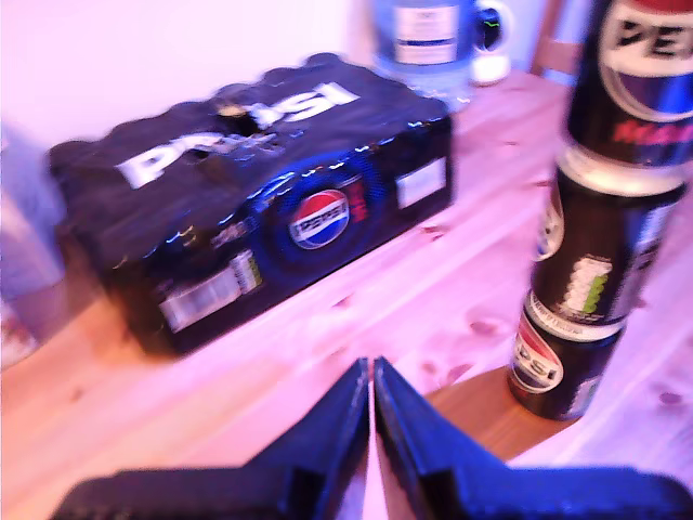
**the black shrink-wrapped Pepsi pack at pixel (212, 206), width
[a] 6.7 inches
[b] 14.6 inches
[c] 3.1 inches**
b

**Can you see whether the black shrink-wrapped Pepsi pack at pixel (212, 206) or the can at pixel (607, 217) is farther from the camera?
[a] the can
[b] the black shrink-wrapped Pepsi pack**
b

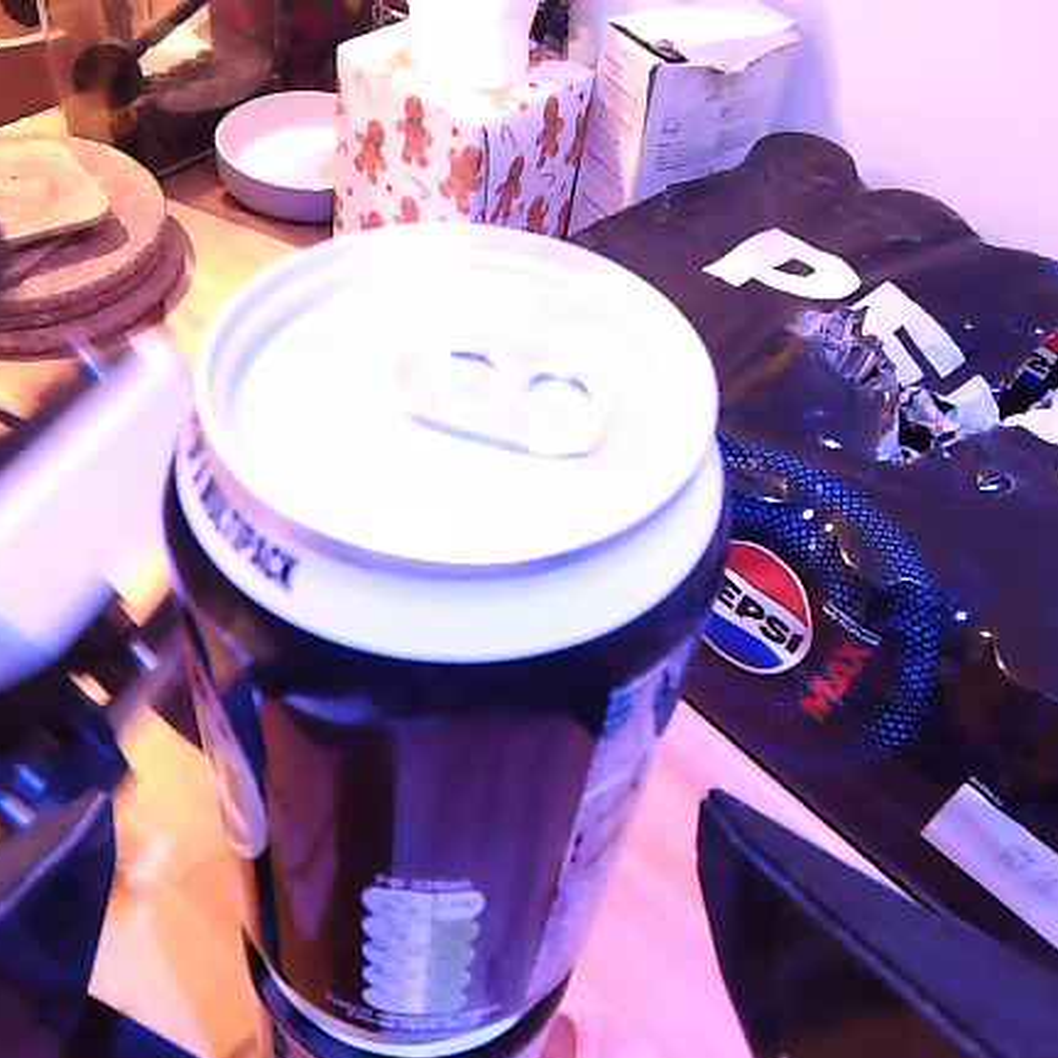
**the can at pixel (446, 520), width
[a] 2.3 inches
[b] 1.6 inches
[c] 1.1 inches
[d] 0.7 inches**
a

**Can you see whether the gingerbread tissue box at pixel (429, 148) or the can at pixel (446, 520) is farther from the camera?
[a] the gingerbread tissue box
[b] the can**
a

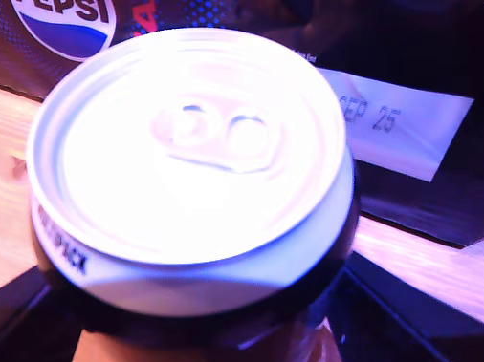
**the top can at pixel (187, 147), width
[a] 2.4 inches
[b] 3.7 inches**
a

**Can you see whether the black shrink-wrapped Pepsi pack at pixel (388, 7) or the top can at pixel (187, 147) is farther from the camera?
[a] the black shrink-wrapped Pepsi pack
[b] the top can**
a

